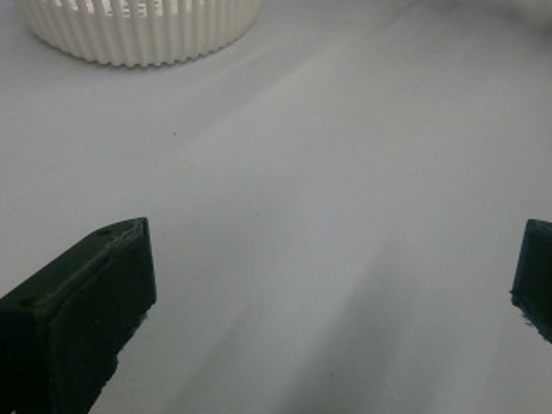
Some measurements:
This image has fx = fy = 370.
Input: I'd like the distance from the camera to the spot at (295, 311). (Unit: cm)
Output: 14.0
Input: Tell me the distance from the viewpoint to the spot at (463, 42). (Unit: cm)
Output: 29.0
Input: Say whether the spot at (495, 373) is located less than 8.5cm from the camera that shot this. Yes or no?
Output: No.
